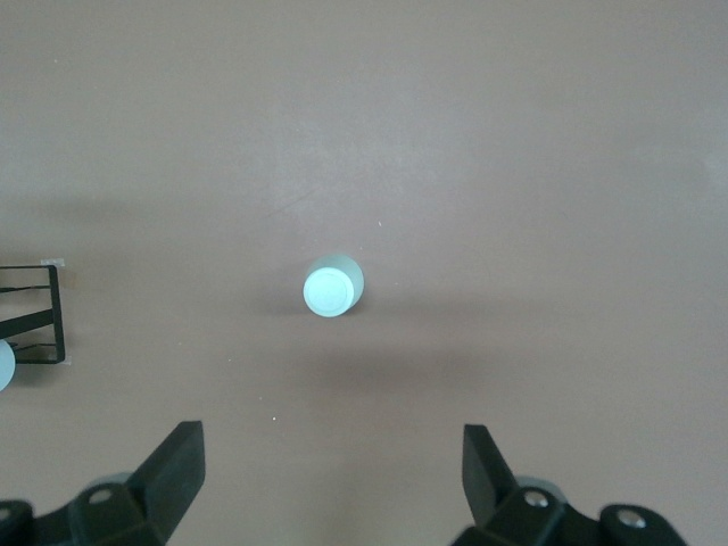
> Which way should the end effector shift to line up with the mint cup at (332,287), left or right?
left
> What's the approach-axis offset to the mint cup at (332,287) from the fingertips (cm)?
roughly 33.0 cm
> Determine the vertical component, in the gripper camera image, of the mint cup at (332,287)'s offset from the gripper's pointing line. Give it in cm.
up 0.8 cm
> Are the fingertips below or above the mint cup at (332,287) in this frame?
below
